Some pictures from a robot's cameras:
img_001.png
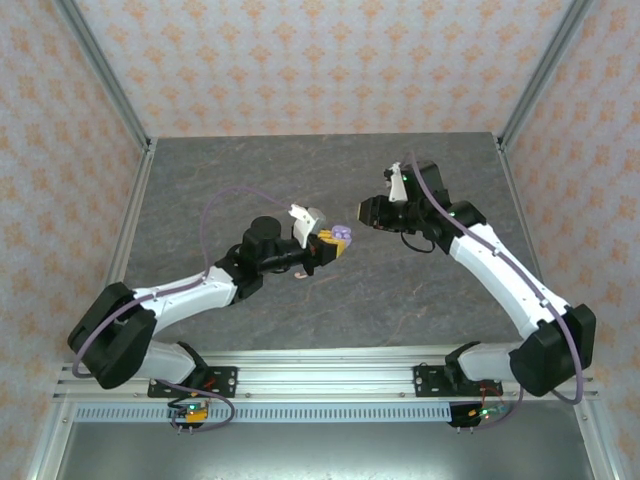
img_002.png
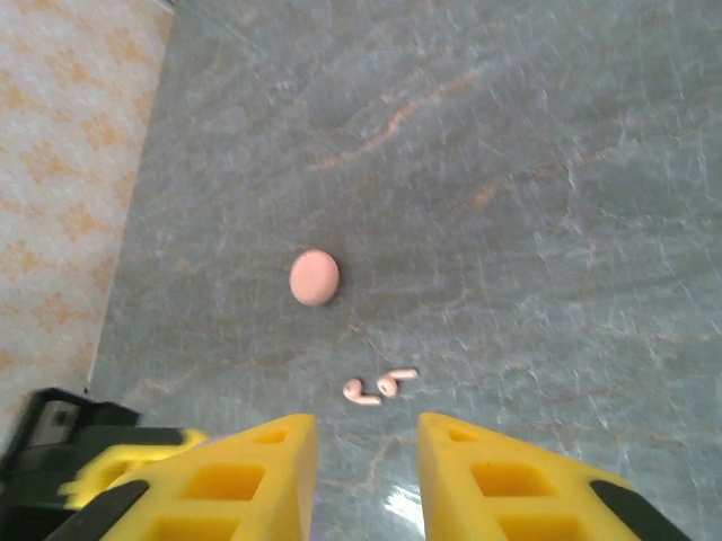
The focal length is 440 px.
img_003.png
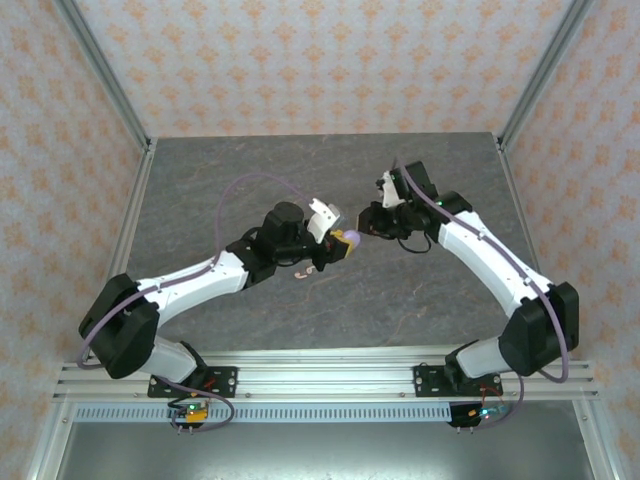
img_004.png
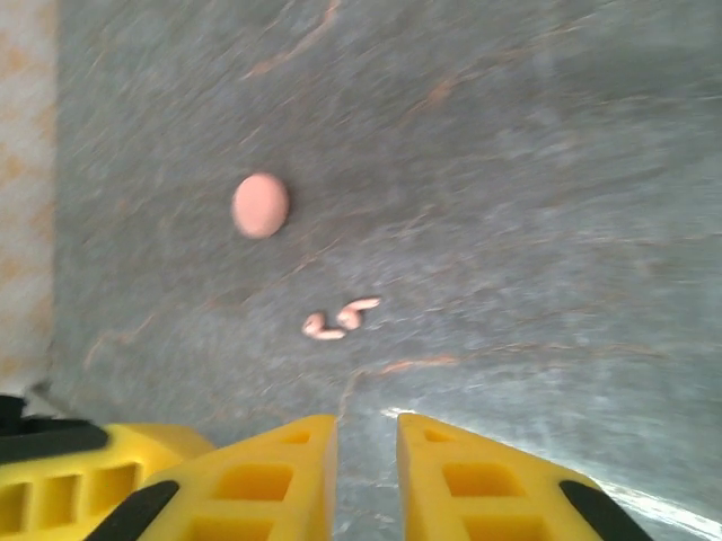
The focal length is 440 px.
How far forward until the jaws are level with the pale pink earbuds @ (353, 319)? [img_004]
Approx. 0.192 meters.
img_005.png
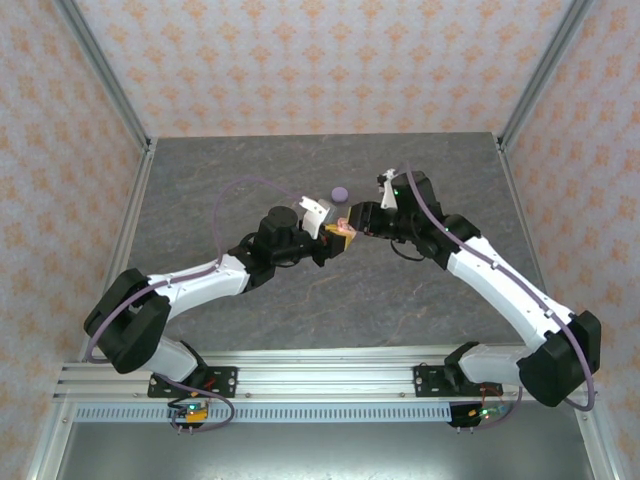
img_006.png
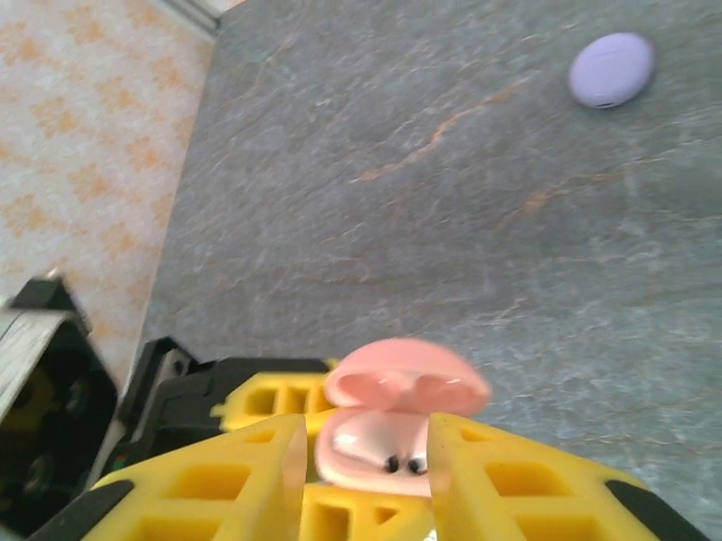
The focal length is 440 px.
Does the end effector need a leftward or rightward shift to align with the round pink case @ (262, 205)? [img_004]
The round pink case @ (262, 205)? left.
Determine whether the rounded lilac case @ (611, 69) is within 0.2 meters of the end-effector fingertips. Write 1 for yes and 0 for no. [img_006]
0
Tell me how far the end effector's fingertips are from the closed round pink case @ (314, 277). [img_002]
The closed round pink case @ (314, 277) is 0.295 meters away.
